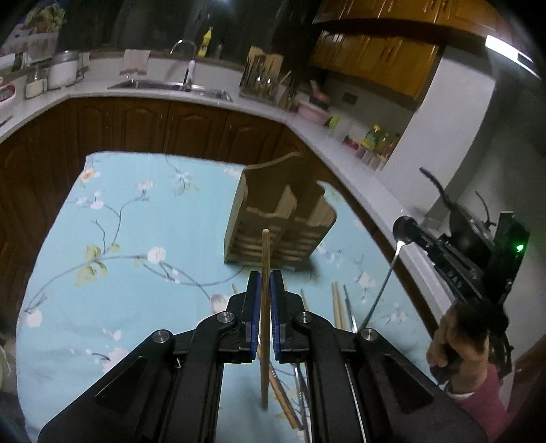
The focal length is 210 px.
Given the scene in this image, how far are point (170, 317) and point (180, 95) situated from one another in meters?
1.152

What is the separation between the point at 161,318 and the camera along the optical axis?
0.233 meters

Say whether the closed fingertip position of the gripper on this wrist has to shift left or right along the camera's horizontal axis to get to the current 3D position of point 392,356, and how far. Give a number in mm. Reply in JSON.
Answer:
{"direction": "right", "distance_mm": 43}

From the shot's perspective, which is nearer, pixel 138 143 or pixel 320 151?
pixel 320 151

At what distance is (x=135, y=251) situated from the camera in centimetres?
28.9

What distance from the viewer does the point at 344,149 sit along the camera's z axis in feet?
3.747

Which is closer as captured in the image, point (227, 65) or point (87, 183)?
point (87, 183)

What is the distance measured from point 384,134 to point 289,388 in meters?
1.379

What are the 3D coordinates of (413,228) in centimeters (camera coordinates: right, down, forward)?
(17.8, 0.5, 20.2)

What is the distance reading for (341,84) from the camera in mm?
1477

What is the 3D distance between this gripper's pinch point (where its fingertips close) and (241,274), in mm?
214

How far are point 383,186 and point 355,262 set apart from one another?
2.011 feet

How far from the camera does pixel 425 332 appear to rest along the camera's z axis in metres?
0.351

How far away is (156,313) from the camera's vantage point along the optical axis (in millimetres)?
235

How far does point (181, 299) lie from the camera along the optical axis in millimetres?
265

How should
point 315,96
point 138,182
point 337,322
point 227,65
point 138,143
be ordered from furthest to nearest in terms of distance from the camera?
point 315,96 → point 227,65 → point 138,143 → point 138,182 → point 337,322

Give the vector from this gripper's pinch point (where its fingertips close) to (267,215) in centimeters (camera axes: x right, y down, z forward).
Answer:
(0.7, -4.5, 15.3)

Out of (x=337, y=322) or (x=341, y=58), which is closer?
(x=337, y=322)

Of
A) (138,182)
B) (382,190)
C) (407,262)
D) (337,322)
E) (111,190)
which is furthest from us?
(382,190)

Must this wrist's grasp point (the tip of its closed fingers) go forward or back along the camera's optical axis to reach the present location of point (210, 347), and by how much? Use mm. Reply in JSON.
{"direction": "back", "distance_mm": 71}

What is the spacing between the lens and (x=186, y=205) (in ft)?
1.330

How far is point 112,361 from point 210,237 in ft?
0.870

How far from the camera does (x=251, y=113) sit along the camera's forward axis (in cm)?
113.1

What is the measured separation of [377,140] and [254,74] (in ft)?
3.188

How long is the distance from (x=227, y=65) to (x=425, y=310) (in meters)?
1.842

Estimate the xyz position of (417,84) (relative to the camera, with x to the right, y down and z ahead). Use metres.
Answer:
(0.711, -0.642, 0.605)

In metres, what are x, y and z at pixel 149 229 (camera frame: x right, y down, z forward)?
(-0.197, 0.009, 0.331)
